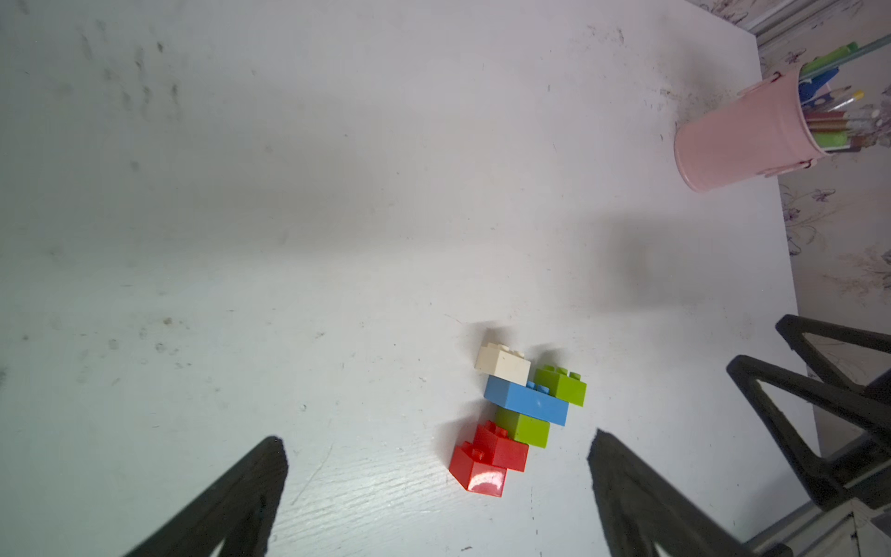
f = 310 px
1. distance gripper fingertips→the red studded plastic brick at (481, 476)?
Approximately 6.6 in
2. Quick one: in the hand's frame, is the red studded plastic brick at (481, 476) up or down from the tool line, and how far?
Down by 5.6 in
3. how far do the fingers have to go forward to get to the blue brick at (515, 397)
Approximately 4.5 in
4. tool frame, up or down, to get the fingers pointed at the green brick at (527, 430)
Down
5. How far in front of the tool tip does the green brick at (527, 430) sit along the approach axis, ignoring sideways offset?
Approximately 4.1 in
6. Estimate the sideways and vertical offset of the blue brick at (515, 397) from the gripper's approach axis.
Right by 2.3 in, down by 3.9 in
